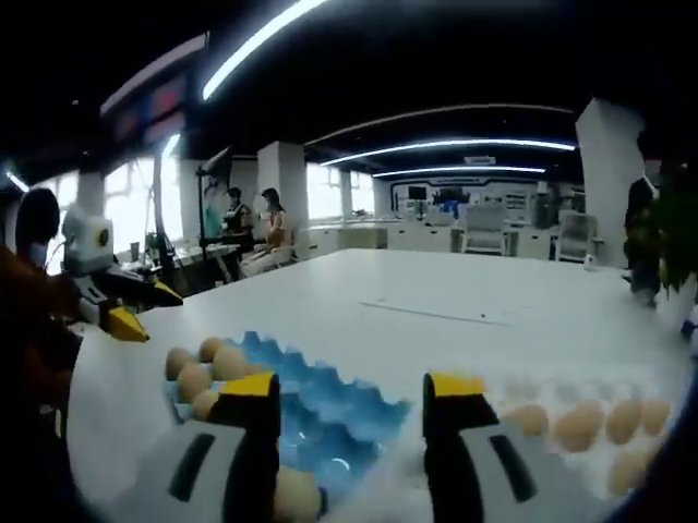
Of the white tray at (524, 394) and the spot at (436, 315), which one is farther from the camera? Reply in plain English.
Between the spot at (436, 315) and the white tray at (524, 394), the more distant from the lens is the spot at (436, 315).
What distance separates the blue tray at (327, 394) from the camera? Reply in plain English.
The estimated depth of the blue tray at (327, 394) from the camera is 18.6 cm.
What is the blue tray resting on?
The white table
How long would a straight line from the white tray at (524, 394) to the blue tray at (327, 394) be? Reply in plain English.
The blue tray at (327, 394) lies at a distance from the white tray at (524, 394) of about 20.2 cm.
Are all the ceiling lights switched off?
No, several are lit
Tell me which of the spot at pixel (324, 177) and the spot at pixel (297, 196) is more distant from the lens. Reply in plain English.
Between the spot at pixel (324, 177) and the spot at pixel (297, 196), the more distant from the lens is the spot at pixel (324, 177).
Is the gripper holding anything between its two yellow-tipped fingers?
No, the gap between the fingertips is empty.
